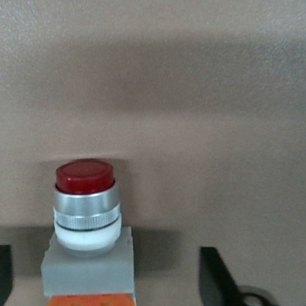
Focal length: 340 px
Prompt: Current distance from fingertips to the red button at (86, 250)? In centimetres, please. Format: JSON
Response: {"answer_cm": 4}

